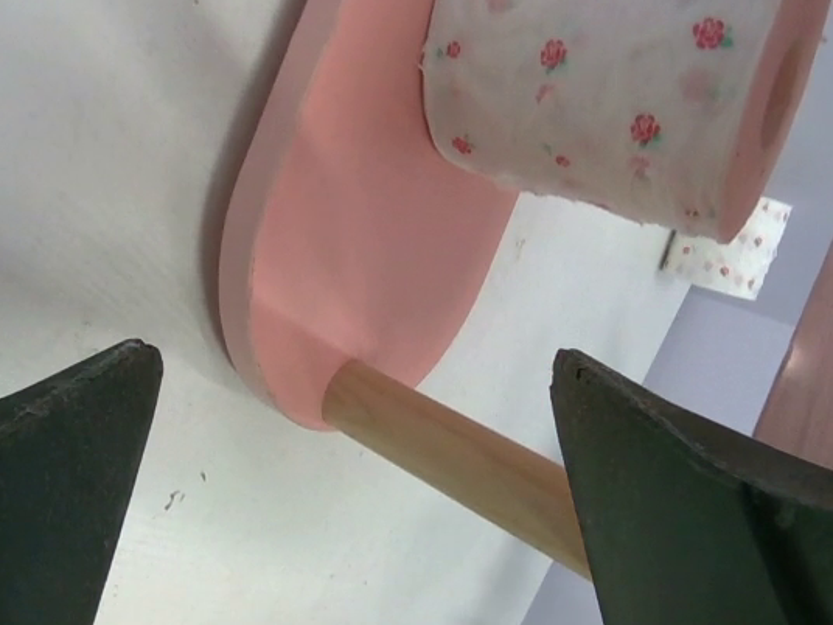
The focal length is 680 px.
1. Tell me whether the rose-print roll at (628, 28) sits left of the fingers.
No.
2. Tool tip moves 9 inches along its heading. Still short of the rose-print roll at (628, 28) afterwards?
No.
